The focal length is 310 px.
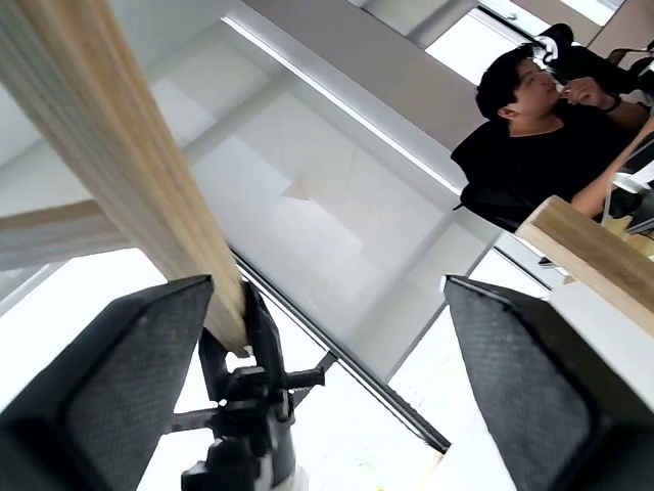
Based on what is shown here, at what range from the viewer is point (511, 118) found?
109.9 centimetres

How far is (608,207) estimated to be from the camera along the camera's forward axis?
65.6cm

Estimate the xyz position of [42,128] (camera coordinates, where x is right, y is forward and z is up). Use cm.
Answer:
(-9.0, 9.7, 4.3)

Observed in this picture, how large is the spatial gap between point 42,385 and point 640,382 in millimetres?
486

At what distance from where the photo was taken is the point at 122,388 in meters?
0.067

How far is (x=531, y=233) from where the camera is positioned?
0.222m

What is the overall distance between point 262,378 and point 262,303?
0.173 feet

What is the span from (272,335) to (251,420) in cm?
5.8

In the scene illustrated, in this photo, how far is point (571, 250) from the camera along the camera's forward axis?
20.7 cm

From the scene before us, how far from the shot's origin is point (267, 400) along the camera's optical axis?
20.8 cm

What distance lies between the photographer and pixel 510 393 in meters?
0.066

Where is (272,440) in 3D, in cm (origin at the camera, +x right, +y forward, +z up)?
(-3.5, 20.2, -11.4)

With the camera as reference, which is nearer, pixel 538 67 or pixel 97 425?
pixel 97 425

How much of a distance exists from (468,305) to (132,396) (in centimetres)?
8.5

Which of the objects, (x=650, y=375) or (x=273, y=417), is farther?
(x=650, y=375)

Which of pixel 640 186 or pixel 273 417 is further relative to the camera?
pixel 640 186

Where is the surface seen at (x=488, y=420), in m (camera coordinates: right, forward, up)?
(0.039, 0.074, -0.037)

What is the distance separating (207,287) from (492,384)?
0.267 feet

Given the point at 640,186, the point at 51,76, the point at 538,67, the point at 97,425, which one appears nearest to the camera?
the point at 97,425

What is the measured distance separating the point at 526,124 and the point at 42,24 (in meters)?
1.340

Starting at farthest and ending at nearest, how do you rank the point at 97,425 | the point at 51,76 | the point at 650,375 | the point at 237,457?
the point at 650,375, the point at 237,457, the point at 51,76, the point at 97,425

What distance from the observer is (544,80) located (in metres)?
1.046

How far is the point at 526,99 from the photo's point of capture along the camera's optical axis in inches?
41.37
